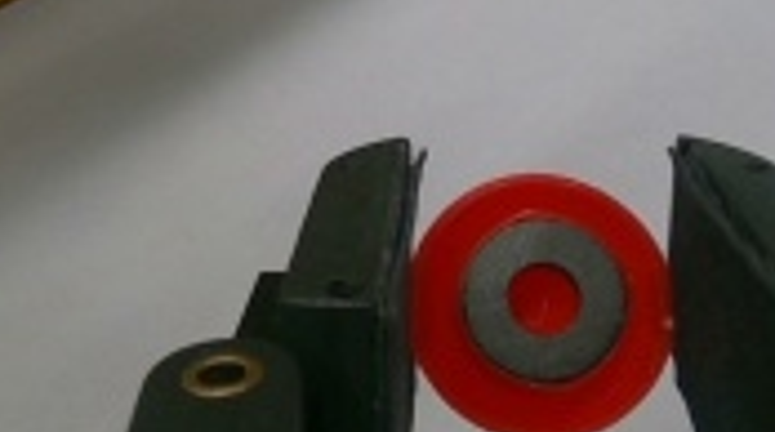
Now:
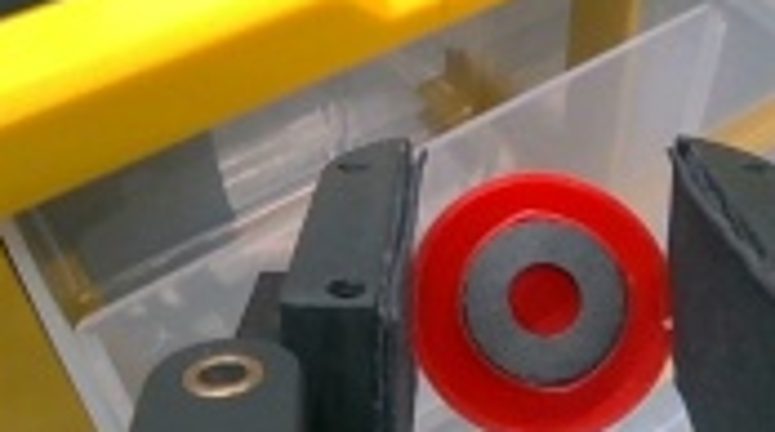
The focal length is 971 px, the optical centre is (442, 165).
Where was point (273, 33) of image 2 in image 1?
out of view
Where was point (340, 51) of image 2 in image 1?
out of view
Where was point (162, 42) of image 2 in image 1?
out of view
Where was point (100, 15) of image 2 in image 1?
out of view
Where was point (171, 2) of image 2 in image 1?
out of view
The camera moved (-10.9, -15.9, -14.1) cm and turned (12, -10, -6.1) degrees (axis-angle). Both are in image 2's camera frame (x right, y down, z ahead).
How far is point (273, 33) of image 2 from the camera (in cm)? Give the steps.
Same point in image 1: out of view, so can't triangulate
Depth by eye ≈ 13.1 cm
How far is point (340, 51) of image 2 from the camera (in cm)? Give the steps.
Same point in image 1: out of view, so can't triangulate
Depth by eye ≈ 14.0 cm
